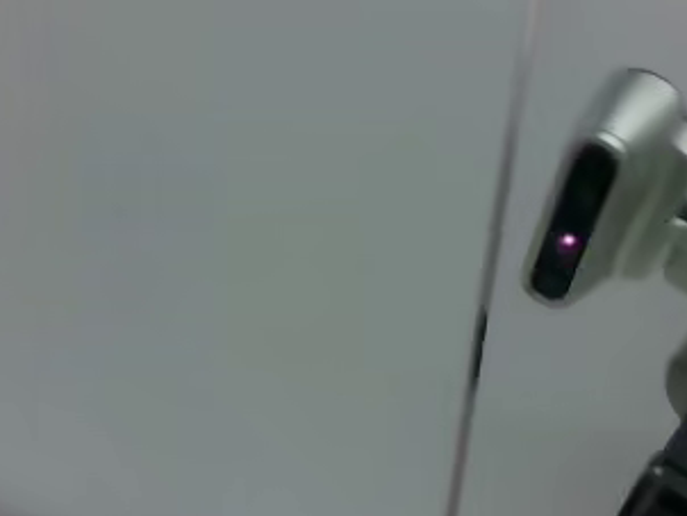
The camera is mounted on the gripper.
Prompt: From the pale panelled wall at (x=71, y=162), how far is the point at (x=415, y=494)?
(a) 1.023 meters
(b) 0.305 meters
(c) 0.558 meters
Response: (b)

Prompt: In this photo, does the point at (x=478, y=196) lie less than 0.4 meters from the point the shot was taken from?
(a) No
(b) Yes
Response: (a)

Prompt: How far is the point at (x=217, y=501) located from the point at (x=478, y=196)?
(a) 0.248 meters
(b) 0.460 meters
Response: (a)

Prompt: For this image, is the point at (x=342, y=273) less than 1.9 meters away from the camera?
(a) Yes
(b) No
Response: (a)

Prompt: Find the depth of the pale panelled wall at (x=71, y=162).
(a) 0.385 meters
(b) 1.347 meters
(c) 0.584 meters
(d) 0.887 meters
Response: (d)

